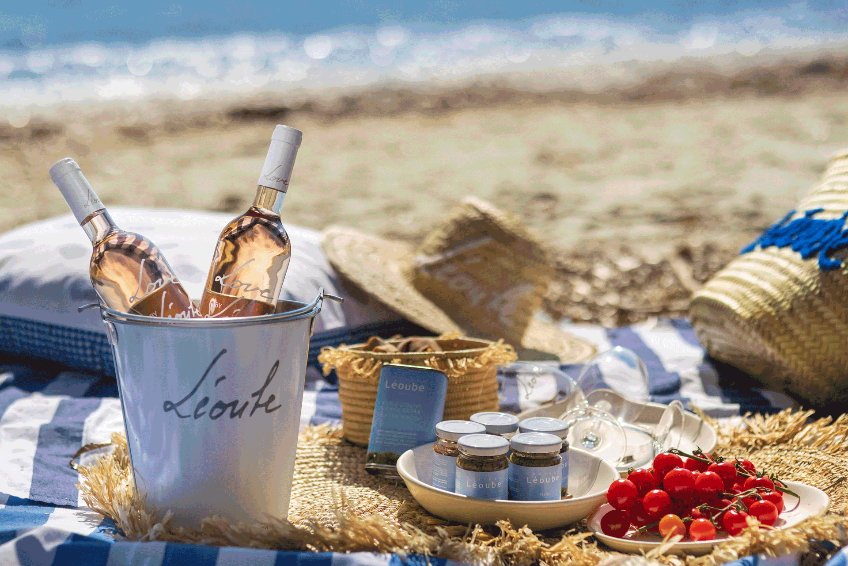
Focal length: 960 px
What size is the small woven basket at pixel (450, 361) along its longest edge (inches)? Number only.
8.8

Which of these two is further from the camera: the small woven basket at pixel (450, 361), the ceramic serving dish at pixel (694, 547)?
small woven basket

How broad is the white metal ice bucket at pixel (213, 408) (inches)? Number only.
7.0

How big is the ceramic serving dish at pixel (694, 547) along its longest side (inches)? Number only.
8.8

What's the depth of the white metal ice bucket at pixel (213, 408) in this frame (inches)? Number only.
34.5

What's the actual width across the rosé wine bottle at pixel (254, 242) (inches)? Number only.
2.8

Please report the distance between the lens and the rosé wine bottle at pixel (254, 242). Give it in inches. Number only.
36.7

